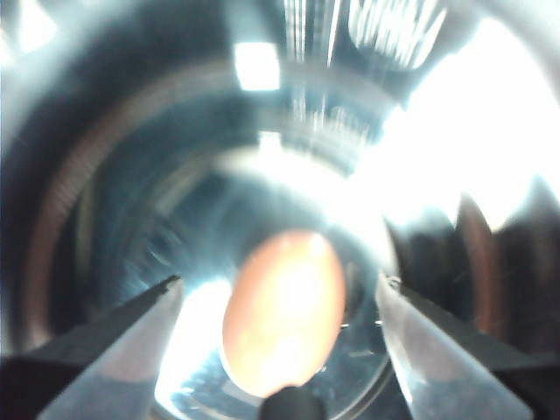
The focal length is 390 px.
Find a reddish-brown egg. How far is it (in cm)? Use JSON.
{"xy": [283, 311], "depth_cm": 16.3}
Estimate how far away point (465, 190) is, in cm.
14.9
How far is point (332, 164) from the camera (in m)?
0.189
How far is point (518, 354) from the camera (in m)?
0.087
